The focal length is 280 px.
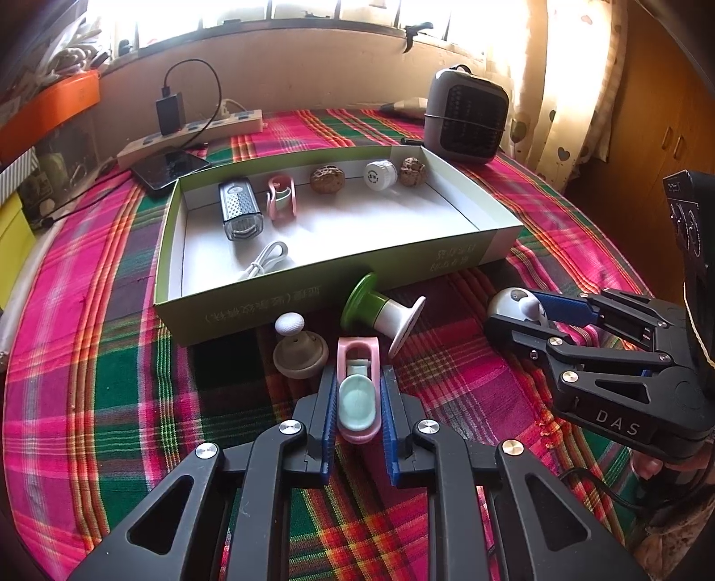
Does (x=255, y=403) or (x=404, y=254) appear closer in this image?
(x=255, y=403)

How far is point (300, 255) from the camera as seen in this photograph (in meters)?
0.176

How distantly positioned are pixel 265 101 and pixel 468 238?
1.746 ft

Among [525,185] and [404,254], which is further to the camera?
[525,185]

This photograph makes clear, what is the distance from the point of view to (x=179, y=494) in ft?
0.154

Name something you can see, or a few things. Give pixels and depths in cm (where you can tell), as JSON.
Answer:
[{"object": "bike light", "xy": [238, 208], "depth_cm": 16.7}, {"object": "phone", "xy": [169, 167], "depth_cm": 24.4}, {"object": "white ball", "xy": [290, 323], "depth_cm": 11.1}, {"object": "white cap", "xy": [380, 174], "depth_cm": 22.4}, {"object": "green-sided box", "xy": [312, 295], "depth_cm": 13.6}, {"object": "white cable", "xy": [266, 261]}]

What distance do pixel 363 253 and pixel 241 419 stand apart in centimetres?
9.7

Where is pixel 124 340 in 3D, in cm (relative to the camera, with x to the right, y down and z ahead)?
(-14.3, 2.2, 12.3)

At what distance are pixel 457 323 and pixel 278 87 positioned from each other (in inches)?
22.37

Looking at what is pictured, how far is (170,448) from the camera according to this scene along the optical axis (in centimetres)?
9.4

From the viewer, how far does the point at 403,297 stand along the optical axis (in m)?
0.165

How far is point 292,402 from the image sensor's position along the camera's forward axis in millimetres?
120

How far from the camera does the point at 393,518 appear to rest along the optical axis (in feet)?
0.295

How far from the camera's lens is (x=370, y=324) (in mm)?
130

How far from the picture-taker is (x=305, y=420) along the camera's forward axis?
8.1cm

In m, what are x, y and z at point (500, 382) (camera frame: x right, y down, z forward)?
(0.080, 0.044, 0.135)

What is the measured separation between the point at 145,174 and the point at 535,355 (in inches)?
16.14

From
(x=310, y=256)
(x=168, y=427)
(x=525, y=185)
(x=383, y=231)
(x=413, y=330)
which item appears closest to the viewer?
(x=168, y=427)
